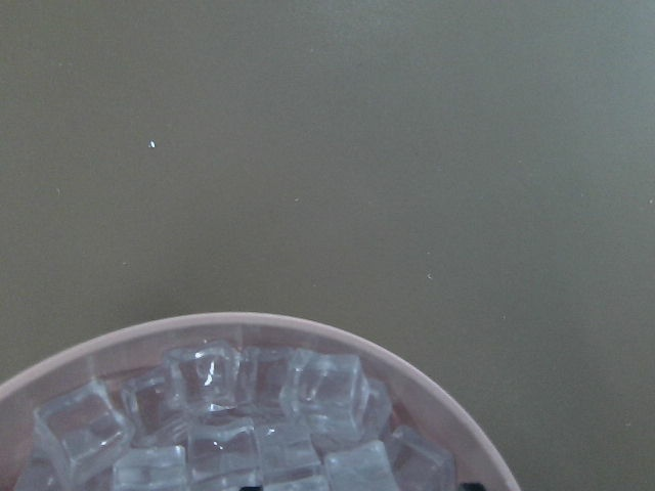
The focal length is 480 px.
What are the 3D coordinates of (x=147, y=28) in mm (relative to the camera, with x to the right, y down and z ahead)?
(-94, -115, 248)

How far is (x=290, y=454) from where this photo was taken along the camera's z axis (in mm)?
157

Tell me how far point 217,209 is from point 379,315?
0.099 m

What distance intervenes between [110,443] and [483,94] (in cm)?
26.4

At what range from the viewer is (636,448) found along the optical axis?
268 mm

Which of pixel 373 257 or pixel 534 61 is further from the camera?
pixel 534 61

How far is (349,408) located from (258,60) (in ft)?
0.631

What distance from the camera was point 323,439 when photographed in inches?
6.14

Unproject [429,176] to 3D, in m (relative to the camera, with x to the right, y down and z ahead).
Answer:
(0.057, -0.041, 0.269)

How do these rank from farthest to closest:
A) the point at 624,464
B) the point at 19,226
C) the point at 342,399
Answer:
the point at 624,464 → the point at 19,226 → the point at 342,399

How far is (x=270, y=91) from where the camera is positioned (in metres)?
0.257

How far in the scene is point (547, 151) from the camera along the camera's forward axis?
29.1cm

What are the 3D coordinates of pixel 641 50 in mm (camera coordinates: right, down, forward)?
(216, -136, 326)

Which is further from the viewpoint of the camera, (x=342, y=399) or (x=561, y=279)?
(x=561, y=279)

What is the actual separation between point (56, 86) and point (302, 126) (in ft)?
0.400

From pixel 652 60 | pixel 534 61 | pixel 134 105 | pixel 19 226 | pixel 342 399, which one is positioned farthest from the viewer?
pixel 652 60

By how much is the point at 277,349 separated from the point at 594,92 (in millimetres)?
276

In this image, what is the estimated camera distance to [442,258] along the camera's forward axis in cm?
26.2

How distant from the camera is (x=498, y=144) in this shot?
284 mm

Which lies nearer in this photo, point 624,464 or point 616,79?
point 624,464

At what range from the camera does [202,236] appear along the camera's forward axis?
0.768ft

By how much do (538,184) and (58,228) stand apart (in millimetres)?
261

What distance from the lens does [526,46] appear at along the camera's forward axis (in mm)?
303
